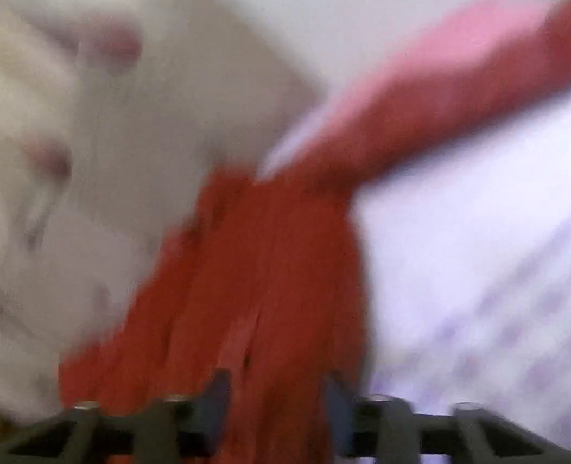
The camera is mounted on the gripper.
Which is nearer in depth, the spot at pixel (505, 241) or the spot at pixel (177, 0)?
the spot at pixel (505, 241)
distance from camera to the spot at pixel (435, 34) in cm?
59.2 cm
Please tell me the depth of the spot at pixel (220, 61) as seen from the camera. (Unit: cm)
64.6 cm
